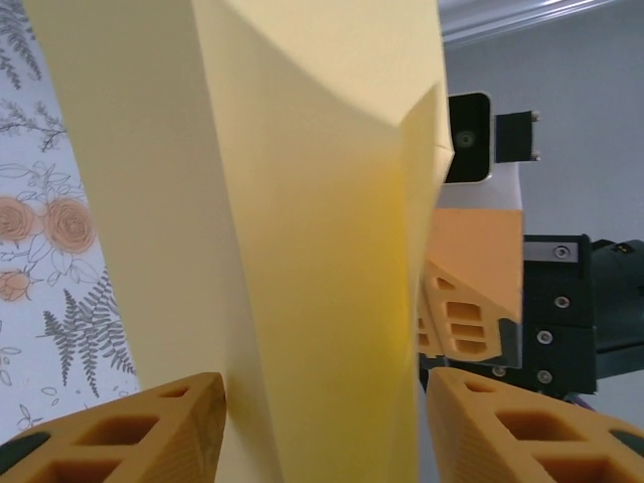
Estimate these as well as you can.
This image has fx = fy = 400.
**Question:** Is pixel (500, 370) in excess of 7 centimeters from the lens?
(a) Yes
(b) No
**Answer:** (a) Yes

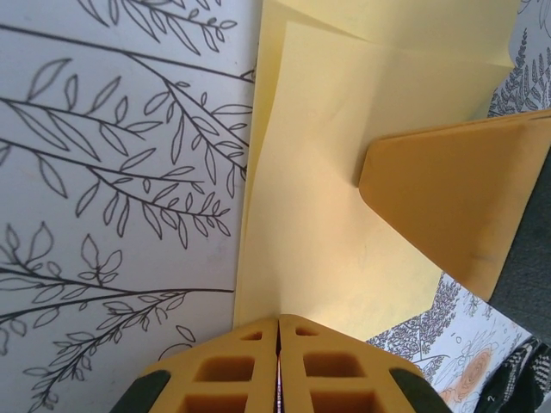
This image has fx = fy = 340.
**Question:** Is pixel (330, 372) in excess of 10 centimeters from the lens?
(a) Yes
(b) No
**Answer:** (b) No

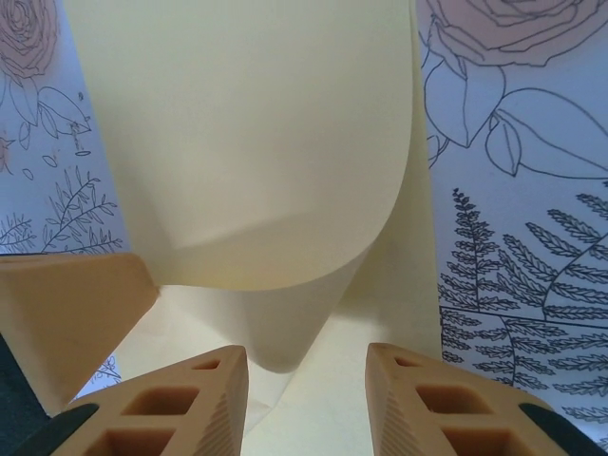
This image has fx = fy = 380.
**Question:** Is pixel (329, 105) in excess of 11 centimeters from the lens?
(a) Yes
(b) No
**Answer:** (b) No

